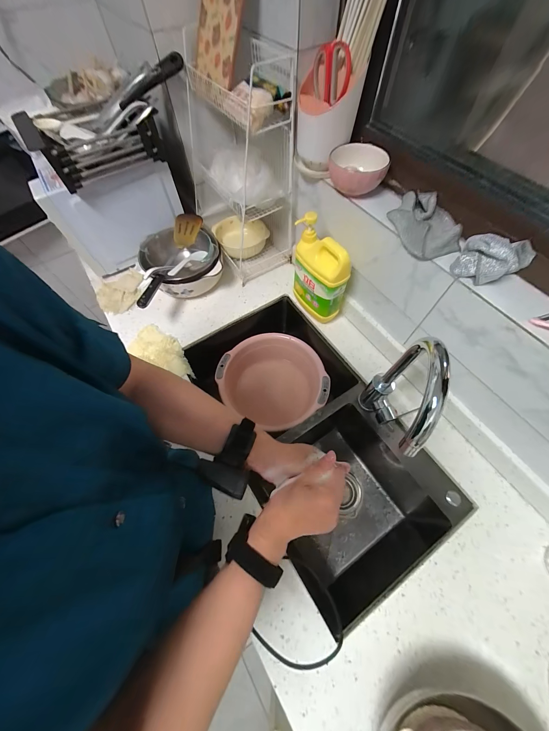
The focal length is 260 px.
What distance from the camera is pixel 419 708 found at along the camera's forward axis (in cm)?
39.6

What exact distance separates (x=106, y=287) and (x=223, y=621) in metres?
0.848

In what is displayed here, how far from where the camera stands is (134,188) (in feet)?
2.248

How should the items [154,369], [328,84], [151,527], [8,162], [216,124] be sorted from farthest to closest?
1. [8,162]
2. [216,124]
3. [328,84]
4. [154,369]
5. [151,527]

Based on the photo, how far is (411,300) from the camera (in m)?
0.549

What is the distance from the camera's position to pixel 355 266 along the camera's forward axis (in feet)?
2.064

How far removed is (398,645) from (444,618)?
0.306 ft

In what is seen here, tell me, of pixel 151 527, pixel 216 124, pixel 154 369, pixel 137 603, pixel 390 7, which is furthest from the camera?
pixel 216 124

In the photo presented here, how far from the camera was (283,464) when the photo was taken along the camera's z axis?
365 millimetres

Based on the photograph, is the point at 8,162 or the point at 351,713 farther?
the point at 8,162

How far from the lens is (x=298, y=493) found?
336mm

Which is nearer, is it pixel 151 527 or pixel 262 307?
pixel 151 527

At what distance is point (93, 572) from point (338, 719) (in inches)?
19.75

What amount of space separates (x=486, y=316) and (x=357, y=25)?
1.765 feet

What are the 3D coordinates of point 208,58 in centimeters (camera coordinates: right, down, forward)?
(-14.3, -67.1, 57.2)

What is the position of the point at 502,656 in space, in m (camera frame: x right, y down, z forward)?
(0.376, 0.480, 0.433)

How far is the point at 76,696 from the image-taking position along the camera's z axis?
16.1 centimetres

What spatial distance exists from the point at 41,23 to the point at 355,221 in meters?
1.043

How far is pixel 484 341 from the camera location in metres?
0.460

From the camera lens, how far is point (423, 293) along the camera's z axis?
51.3 cm

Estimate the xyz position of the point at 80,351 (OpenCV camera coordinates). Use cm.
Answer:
(-17.5, -1.3, 23.7)

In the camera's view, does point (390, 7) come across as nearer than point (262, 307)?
Yes

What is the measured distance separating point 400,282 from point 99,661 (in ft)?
2.153
